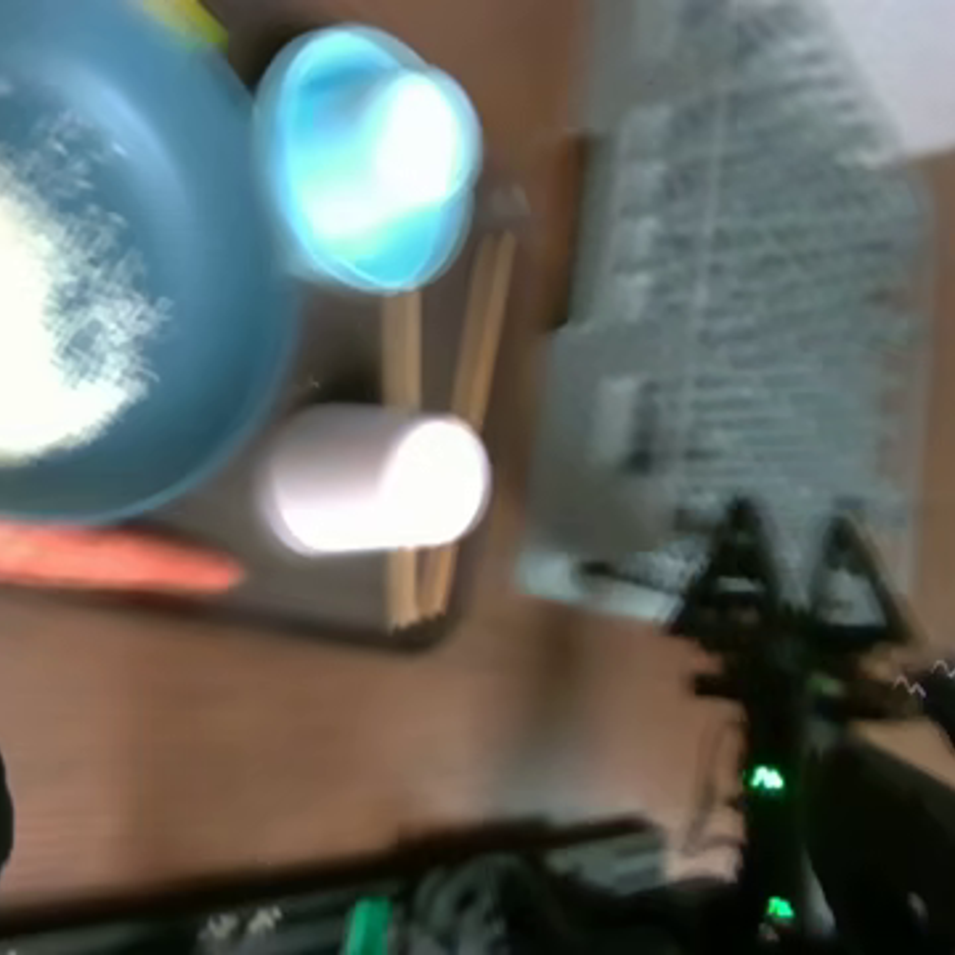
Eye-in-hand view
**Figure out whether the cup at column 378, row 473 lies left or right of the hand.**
Left

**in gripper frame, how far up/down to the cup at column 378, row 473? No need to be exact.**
Down by 9 centimeters

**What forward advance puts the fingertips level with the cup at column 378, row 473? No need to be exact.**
27 centimeters

